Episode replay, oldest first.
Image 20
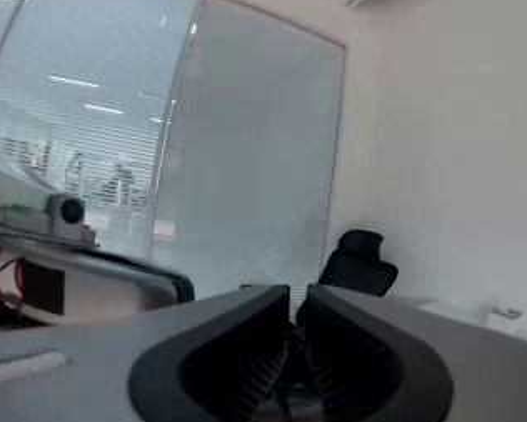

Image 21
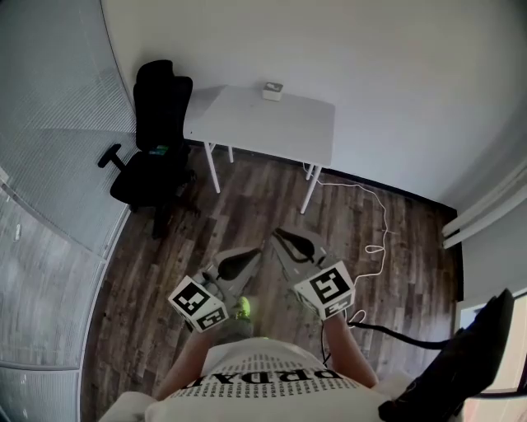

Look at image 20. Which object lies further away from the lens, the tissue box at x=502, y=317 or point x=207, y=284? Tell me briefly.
Farther: point x=207, y=284
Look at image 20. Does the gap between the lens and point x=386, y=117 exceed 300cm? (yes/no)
no
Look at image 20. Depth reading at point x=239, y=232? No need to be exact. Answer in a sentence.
Point x=239, y=232 sits about 149cm away.
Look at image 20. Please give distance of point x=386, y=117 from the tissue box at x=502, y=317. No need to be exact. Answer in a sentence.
I'd say 138cm.
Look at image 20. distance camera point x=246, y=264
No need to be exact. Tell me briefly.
Around 153cm.
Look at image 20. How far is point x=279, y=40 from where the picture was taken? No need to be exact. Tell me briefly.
Roughly 139cm.
